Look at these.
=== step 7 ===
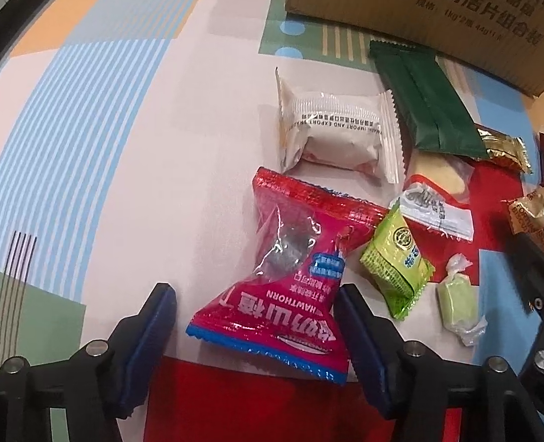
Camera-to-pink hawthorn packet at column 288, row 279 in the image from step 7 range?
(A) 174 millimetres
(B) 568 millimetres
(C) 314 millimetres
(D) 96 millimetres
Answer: D
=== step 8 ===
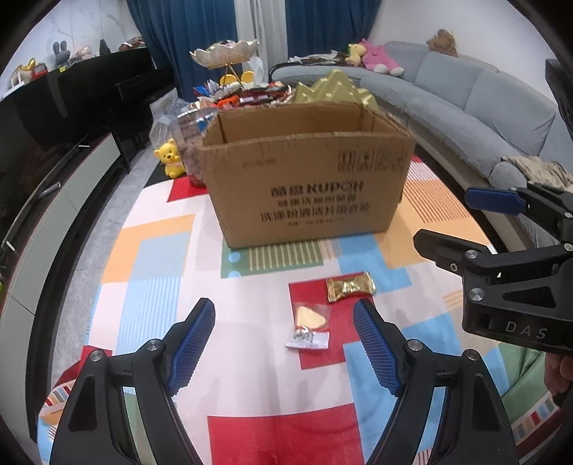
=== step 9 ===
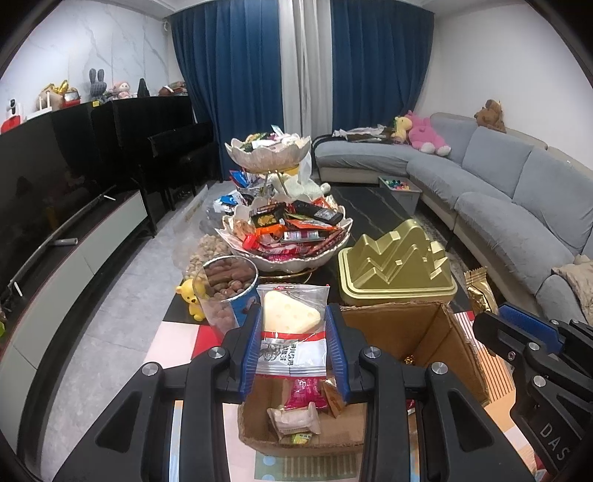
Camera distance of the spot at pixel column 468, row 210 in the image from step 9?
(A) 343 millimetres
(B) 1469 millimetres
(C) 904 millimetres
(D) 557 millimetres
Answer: C
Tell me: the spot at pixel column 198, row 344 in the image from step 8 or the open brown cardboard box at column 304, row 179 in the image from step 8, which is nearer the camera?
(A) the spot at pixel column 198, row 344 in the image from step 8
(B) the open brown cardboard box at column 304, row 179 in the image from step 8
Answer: A
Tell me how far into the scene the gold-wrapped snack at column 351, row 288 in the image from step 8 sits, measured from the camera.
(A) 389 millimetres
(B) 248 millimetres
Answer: B
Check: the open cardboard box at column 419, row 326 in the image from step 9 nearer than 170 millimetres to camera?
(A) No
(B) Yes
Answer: A
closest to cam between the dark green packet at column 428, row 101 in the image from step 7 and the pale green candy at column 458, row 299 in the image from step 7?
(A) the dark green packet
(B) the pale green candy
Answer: B
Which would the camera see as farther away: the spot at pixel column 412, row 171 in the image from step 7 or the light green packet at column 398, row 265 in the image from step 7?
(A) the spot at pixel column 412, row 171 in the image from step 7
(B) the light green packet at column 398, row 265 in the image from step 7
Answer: A
